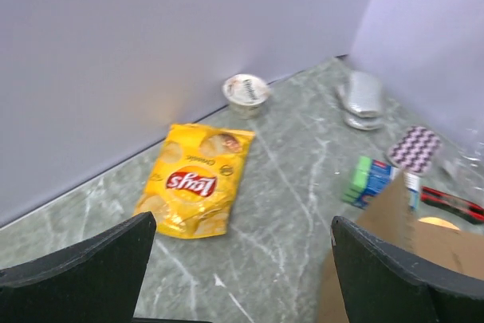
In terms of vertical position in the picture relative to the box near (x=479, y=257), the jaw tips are further up.
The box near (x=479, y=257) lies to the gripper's right.
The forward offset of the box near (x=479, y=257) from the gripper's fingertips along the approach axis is 7.9 centimetres.
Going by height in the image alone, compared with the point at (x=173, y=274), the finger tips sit higher.
